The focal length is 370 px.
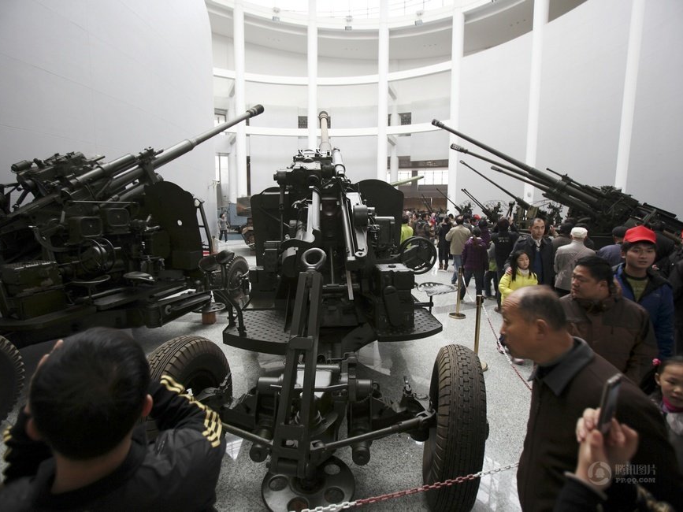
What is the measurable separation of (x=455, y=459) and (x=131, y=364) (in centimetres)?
174

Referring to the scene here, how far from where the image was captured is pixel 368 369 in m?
4.13

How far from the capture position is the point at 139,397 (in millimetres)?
891

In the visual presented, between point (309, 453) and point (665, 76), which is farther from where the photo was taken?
point (665, 76)

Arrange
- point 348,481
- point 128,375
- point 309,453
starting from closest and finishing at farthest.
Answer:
point 128,375 < point 309,453 < point 348,481

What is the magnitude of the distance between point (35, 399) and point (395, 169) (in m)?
24.9

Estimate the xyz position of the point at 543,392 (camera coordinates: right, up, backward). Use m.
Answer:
(0.71, -0.48, -1.31)

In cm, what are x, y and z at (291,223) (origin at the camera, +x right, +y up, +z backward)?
(-55, 35, -403)

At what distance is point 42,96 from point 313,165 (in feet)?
14.5

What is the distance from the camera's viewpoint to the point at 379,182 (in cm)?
523

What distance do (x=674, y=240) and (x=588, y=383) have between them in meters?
6.94

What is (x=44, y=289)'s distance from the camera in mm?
3583

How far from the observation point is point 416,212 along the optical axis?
18.9m

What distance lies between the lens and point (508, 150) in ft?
57.3

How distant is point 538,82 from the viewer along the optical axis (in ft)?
51.3

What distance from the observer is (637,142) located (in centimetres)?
1032

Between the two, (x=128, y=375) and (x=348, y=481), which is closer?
(x=128, y=375)

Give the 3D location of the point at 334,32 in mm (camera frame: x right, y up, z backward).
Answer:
(-448, 13931, -23203)

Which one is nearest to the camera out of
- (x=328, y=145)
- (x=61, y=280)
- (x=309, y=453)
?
(x=309, y=453)

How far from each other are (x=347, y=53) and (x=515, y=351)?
92.4 ft

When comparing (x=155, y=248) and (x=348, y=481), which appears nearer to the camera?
(x=348, y=481)

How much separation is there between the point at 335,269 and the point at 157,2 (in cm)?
883

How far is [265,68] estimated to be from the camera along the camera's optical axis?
83.3ft
